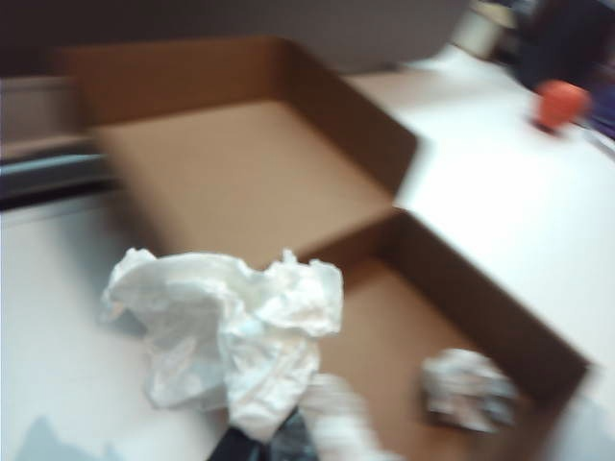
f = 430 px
shallower of the spot at (x=523, y=50) and the spot at (x=269, y=380) ... the spot at (x=269, y=380)
farther target (the spot at (x=549, y=297), the spot at (x=284, y=183)) ... the spot at (x=549, y=297)
distance from the spot at (x=523, y=50) to the spot at (x=549, y=297) ... 24.1 in
depth to the spot at (x=180, y=228) ... 11.3 in
the spot at (x=378, y=272) z-depth ... 15.4 in
